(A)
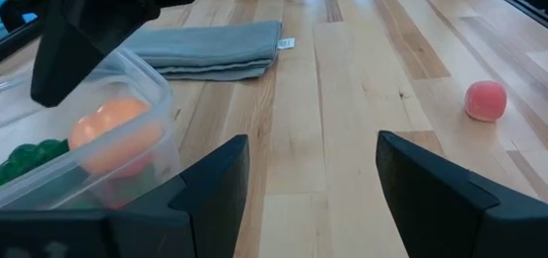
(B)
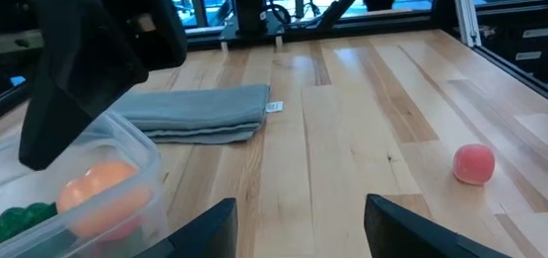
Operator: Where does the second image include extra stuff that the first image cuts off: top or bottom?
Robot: top
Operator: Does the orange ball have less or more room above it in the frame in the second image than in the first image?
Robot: more
